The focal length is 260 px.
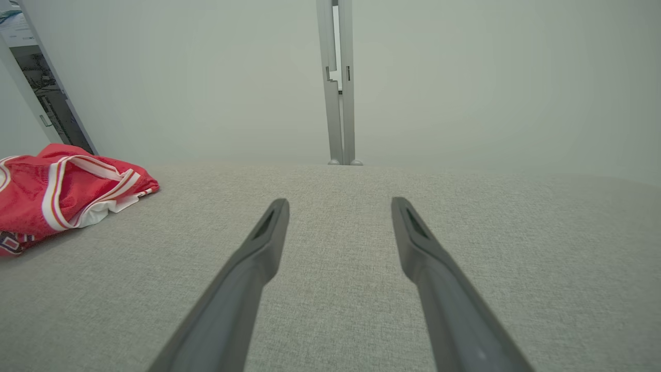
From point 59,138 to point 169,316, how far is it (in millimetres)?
956

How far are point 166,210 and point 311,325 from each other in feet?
0.916

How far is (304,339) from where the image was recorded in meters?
0.195

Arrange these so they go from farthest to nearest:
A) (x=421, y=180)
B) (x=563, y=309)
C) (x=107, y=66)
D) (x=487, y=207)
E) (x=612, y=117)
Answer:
(x=107, y=66), (x=612, y=117), (x=421, y=180), (x=487, y=207), (x=563, y=309)

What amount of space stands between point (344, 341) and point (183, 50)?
85.5 centimetres

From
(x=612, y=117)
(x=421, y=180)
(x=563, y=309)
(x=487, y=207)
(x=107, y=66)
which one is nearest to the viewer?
(x=563, y=309)

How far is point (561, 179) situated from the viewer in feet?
1.229

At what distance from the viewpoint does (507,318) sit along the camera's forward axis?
0.196 meters

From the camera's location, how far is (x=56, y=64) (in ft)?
2.768

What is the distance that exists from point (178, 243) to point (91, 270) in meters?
0.095

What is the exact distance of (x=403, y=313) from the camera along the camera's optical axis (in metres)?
0.206

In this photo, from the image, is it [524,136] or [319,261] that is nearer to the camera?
[319,261]

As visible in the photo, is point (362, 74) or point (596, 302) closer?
point (596, 302)

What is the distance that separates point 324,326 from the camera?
20.2 centimetres

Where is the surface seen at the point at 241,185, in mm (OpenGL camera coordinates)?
(-143, 0, -412)

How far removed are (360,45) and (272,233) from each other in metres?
0.650

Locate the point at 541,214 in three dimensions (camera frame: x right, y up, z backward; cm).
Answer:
(25.5, -3.5, -30.2)

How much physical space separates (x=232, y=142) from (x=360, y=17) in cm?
52.9

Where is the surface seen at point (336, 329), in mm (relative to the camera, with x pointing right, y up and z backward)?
(6, -113, -199)

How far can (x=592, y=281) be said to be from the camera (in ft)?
0.713

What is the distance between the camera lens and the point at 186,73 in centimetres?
75.8

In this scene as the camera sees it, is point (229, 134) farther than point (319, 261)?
Yes

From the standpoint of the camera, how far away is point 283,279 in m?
0.242
